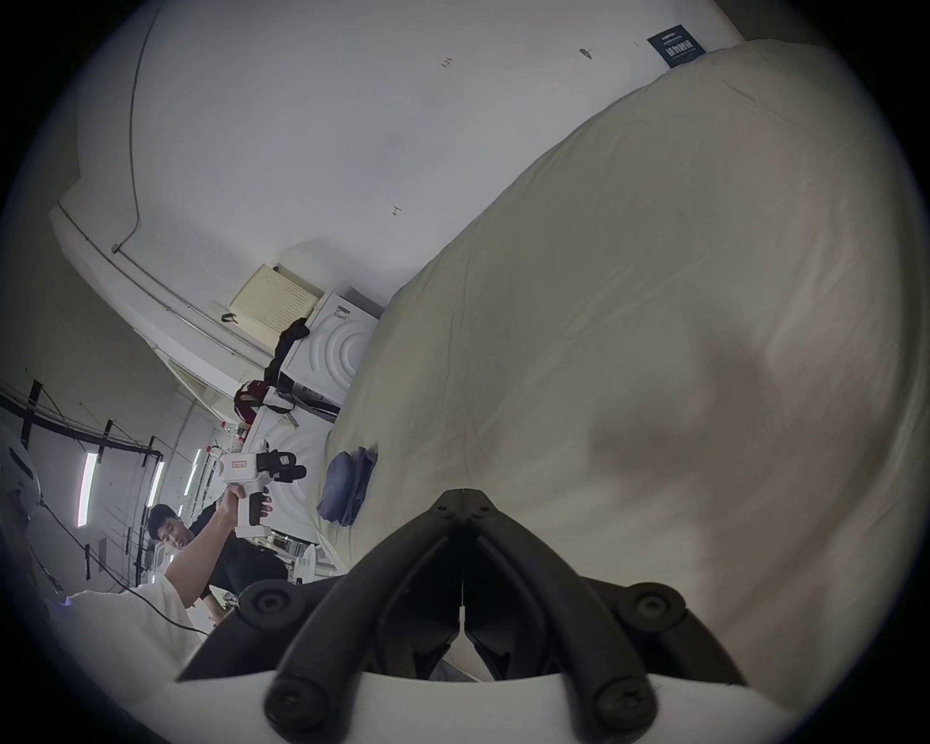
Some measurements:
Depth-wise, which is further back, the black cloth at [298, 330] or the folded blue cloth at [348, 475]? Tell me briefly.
That's the black cloth.
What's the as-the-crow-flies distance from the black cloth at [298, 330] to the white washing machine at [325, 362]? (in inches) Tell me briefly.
The distance is about 8.6 inches.
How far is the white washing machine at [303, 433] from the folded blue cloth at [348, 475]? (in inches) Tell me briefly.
Roughly 29.6 inches.
